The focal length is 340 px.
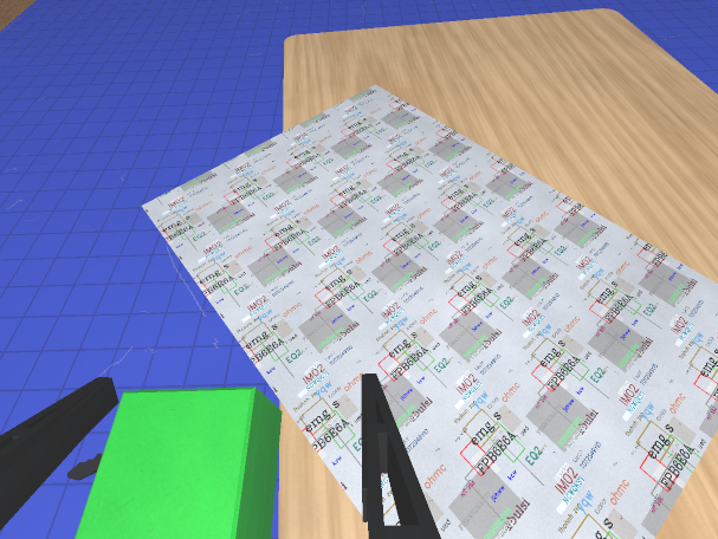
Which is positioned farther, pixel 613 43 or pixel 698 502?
pixel 613 43

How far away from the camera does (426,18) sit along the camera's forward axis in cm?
36.6

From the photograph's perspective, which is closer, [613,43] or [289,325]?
[289,325]

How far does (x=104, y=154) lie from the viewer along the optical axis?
0.26 m

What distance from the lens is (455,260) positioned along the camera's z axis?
7.72 inches

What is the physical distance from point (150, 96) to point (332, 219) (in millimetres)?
220

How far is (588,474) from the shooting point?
138 millimetres

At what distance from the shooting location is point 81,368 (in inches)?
6.59

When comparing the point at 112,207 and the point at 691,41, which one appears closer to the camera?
the point at 112,207

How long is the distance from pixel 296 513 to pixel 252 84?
0.32m

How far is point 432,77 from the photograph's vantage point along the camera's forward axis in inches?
11.91

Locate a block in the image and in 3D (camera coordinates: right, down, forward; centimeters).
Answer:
[185,476], at (-5.2, 6.3, 10.2)

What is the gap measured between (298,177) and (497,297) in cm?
14.9

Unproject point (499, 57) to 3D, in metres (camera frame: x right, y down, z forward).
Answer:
(0.129, -0.194, 0.318)

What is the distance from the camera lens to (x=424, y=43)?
0.34 m

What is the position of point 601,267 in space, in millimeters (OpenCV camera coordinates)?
(134, -1, 191)

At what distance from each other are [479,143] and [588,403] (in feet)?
0.60

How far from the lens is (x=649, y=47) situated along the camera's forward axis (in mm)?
320
